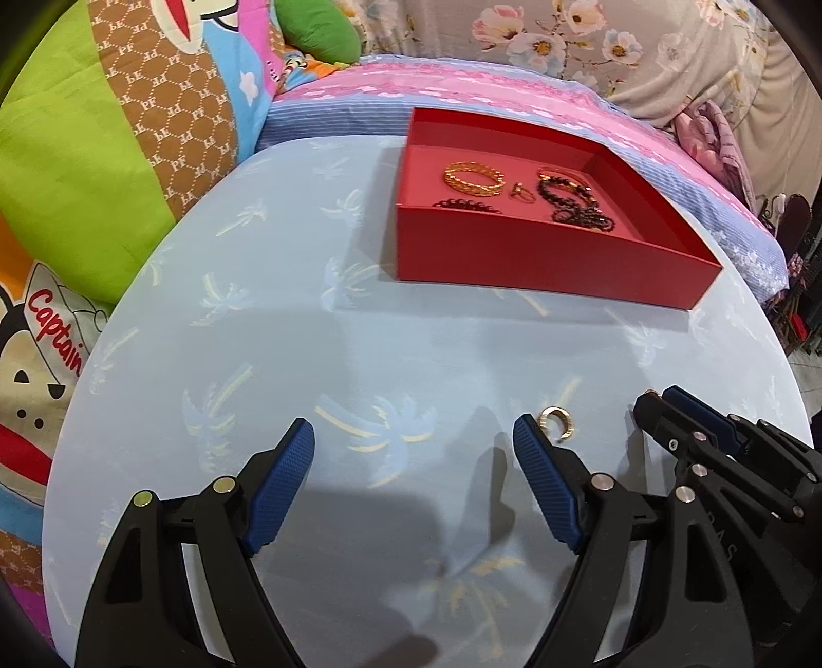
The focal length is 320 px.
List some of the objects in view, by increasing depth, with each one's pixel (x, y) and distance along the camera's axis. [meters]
1. gold ring: [564, 417]; 0.132 m
2. red box: [652, 255]; 0.146 m
3. black beaded bracelet: [567, 211]; 0.227 m
4. gold bracelet: [458, 184]; 0.249 m
5. gold ring: [518, 191]; 0.249 m

